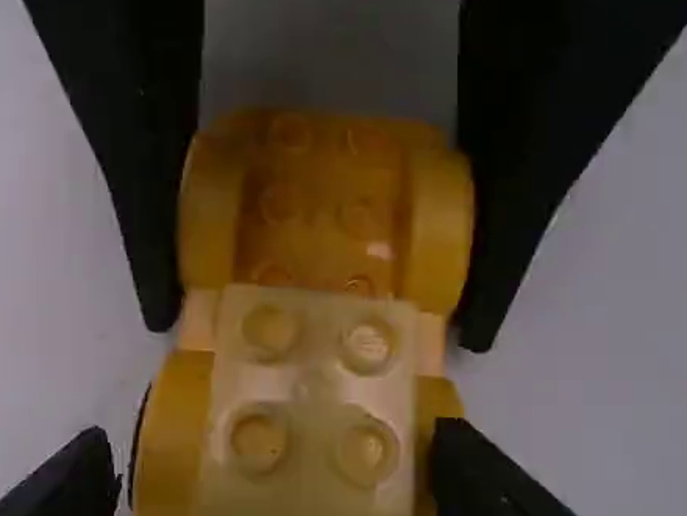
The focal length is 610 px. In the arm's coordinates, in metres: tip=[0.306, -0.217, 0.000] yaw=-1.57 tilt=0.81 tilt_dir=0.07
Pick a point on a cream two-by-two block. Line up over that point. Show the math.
Cream two-by-two block: pixel (305, 482)
Where the gripper would land: (274, 457)
Error right in the image ≈ 0.005 m
Error up in the image ≈ -0.004 m
Image right, in the arm's axes = (cos(yaw), sin(yaw)) = (cos(-1.57), sin(-1.57)) = (0.001, -1.000)
Image up, in the arm's axes = (-sin(yaw), cos(yaw)) = (1.000, 0.001)
Move = error right × image right + error up × image up = 0.005 × (0.001, -1.000) + (-0.004) × (1.000, 0.001) = (-0.004, -0.005) m
New position = tip + move = (0.306, -0.217) + (-0.004, -0.005) = (0.302, -0.222) m
Distance to move = √((-0.004)² + (-0.005)²) = 0.006 m
Lined up before moving (within 0.02 m)? 0.006 < 0.02, so yes
